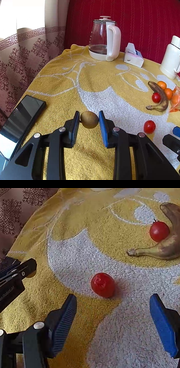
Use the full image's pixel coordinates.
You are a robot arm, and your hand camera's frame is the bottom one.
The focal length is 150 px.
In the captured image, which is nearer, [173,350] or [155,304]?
[173,350]

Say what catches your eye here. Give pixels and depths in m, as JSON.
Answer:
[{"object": "spotted banana", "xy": [175, 236], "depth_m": 0.149}]

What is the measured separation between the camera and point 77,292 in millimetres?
197

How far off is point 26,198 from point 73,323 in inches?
26.95

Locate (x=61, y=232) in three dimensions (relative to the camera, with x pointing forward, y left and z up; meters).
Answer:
(0.300, 0.064, 0.097)

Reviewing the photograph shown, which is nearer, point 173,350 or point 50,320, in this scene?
point 173,350

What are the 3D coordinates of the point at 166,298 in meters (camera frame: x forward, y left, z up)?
(0.141, -0.080, -0.024)

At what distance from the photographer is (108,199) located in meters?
0.30

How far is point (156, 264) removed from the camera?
16.8 centimetres

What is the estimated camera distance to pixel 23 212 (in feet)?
2.11

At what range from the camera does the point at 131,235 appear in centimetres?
21.5

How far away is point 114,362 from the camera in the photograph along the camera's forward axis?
0.13 m

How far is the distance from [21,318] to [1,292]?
0.346 ft

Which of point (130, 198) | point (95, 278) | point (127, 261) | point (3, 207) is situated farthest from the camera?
point (3, 207)

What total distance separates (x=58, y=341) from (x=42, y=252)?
237 millimetres

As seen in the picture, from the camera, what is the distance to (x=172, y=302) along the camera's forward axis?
135 millimetres

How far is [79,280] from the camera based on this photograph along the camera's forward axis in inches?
8.17

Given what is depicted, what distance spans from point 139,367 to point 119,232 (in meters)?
0.20
